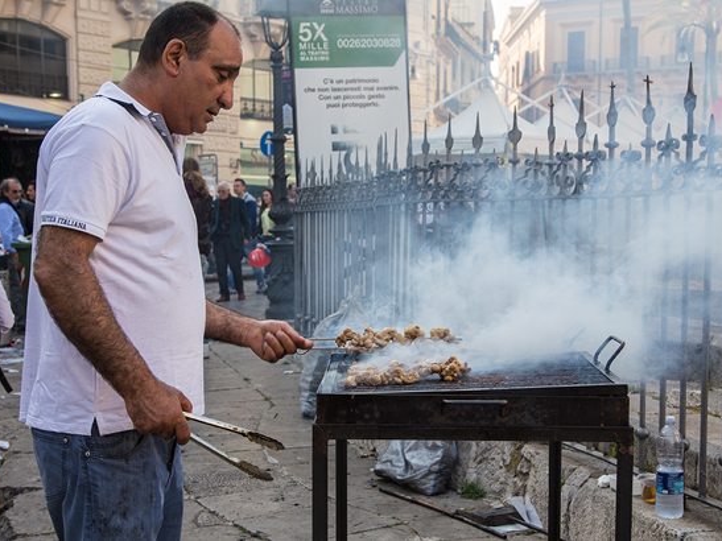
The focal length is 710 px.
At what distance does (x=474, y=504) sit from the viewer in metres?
4.22

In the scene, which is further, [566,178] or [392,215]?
[392,215]

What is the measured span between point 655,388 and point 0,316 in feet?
13.4

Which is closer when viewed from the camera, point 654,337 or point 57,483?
point 57,483

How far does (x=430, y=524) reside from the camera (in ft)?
12.9

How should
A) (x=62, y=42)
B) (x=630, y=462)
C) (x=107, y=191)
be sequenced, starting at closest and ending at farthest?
(x=107, y=191)
(x=630, y=462)
(x=62, y=42)

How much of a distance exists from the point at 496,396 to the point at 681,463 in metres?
1.45

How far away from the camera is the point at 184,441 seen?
185cm

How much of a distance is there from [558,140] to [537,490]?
10618 mm

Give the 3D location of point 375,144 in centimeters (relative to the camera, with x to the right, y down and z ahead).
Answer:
(17, -149, 844)

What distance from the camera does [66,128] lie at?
1814 mm

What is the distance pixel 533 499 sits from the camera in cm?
395

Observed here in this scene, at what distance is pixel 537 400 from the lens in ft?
7.58

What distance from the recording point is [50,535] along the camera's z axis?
3.71 meters

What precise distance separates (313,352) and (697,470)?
306 cm

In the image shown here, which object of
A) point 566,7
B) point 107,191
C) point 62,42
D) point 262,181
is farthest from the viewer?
point 566,7

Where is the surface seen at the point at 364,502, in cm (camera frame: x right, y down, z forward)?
(2, 137, 424)

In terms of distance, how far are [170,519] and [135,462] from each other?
0.37 m

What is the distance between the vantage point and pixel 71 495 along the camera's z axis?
6.39 feet

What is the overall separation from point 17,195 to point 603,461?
8.70 meters

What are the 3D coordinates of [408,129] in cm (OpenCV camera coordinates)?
(56, -164, 836)

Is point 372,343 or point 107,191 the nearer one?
point 107,191

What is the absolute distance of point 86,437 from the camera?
189cm
